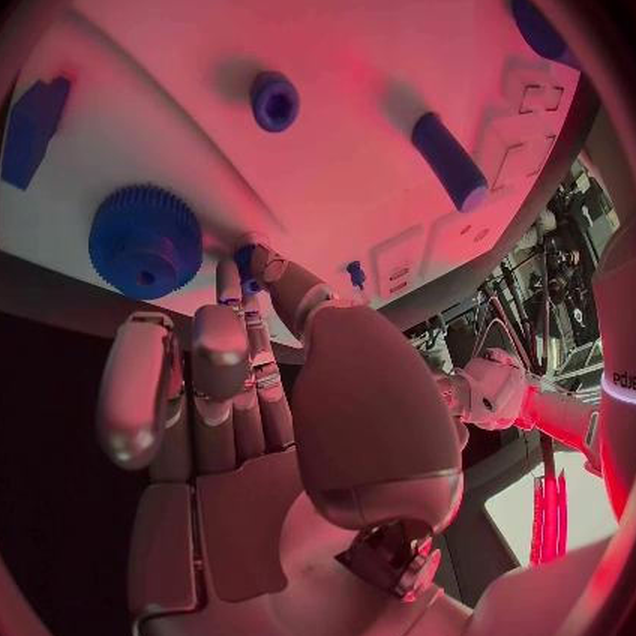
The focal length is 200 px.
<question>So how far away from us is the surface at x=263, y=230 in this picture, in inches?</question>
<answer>4.5 in.</answer>
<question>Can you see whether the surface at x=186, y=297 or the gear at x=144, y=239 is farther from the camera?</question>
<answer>The surface at x=186, y=297.</answer>
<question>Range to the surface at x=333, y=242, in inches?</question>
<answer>5.9 in.</answer>
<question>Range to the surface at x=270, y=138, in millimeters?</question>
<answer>63 mm.</answer>
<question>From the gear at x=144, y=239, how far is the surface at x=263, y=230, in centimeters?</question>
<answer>6.6 cm.</answer>
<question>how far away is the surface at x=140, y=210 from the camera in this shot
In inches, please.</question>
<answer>2.3 in.</answer>
